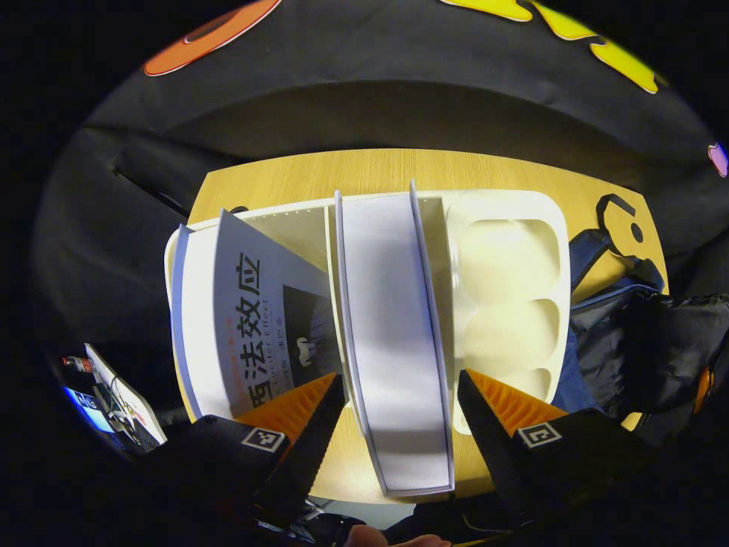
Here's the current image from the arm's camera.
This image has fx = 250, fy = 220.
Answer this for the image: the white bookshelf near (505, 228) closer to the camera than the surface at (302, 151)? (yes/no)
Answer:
yes
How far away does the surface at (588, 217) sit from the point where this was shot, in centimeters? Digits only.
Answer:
30.8
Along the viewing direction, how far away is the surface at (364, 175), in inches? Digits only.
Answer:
14.7
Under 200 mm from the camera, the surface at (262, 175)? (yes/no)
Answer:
no
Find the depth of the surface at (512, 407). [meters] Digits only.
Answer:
0.082
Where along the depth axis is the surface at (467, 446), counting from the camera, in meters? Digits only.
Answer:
0.255
